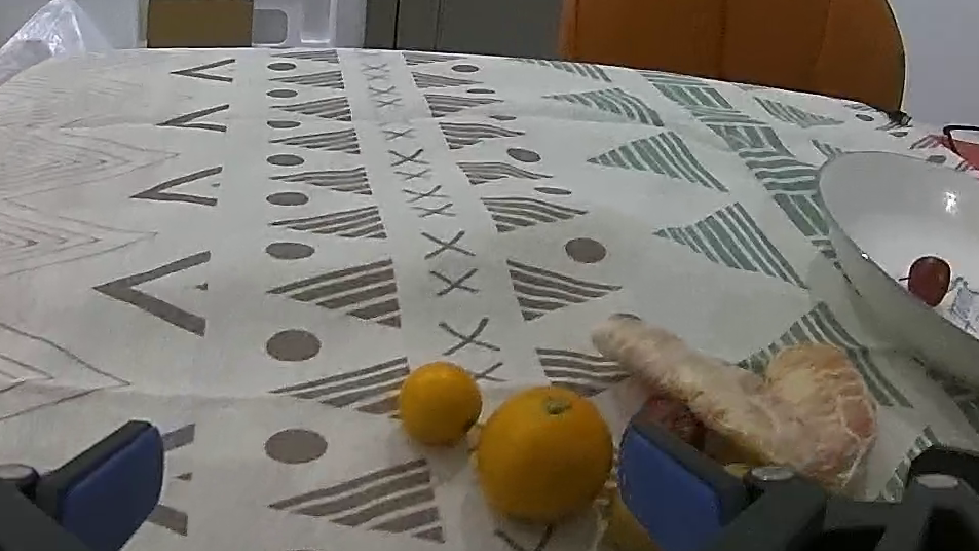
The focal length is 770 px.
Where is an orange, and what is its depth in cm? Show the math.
Pixel: (547, 445)
Edges: (532, 520), (558, 388)
Apparent size = sqrt((558 - 532)**2 + (520 - 388)**2) = 135 px
Physical size ~ 3.7 cm
Depth = focal length * physical size / apparent size = 770 * 3.7 / 135 = 21.1 cm
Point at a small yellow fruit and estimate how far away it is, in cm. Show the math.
Pixel: (439, 404)
Edges: (408, 433), (468, 373)
Apparent size = sqrt((468 - 408)**2 + (433 - 373)**2) = 85 px
Physical size ~ 2.6 cm
Depth = focal length * physical size / apparent size = 770 * 2.6 / 85 = 23.6 cm
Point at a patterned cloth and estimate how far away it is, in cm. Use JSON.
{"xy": [227, 251], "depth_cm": 29.8}
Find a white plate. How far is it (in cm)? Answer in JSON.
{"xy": [895, 209], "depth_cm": 35.7}
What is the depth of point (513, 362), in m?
0.266
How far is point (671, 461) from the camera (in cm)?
11.3
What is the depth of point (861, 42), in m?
0.768
